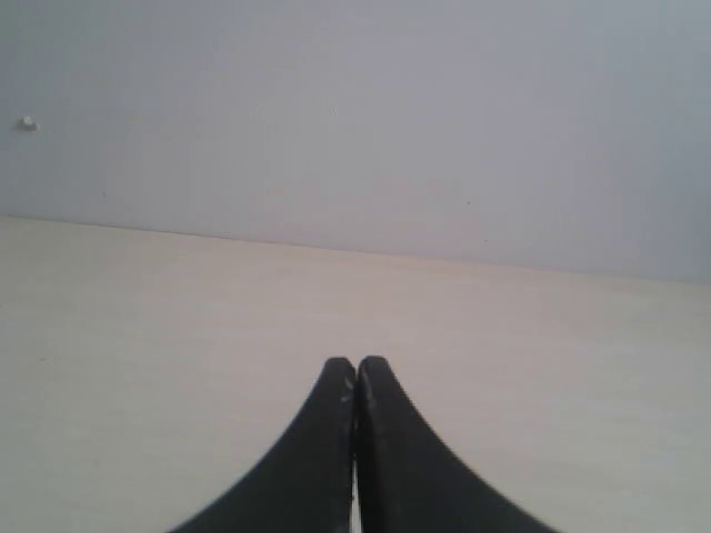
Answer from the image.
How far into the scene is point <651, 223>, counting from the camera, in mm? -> 670 millimeters
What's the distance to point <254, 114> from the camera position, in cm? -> 65.1 centimeters
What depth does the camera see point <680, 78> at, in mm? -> 599 millimeters
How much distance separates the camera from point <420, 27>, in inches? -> 23.5 inches
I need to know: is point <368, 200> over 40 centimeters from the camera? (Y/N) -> Y
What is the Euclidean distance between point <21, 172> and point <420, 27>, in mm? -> 528 millimeters
